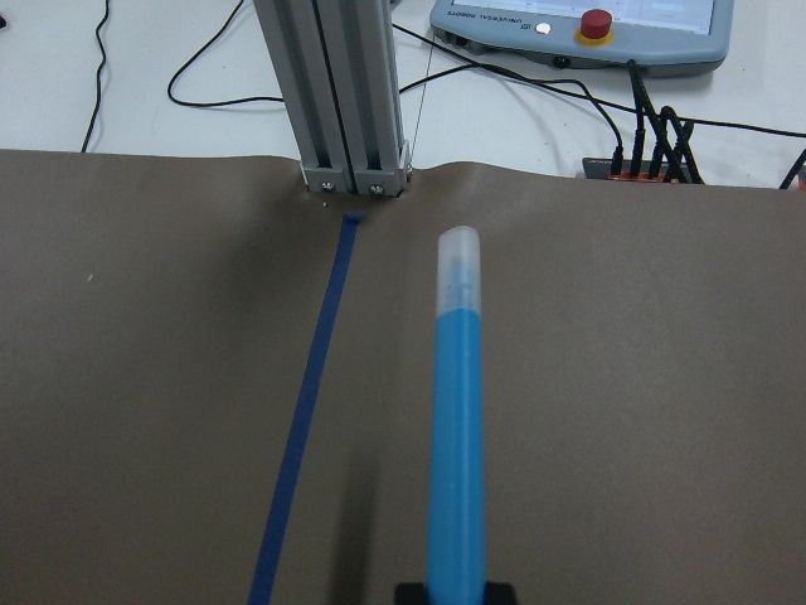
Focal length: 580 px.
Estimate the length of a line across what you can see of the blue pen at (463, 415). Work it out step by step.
Actual size ≈ 1.4 cm
Opposite edges: (433, 415), (481, 415)
Apparent size = 481 - 433 = 48 px
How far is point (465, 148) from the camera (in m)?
0.559
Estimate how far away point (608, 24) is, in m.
0.556
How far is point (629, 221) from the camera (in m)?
0.364
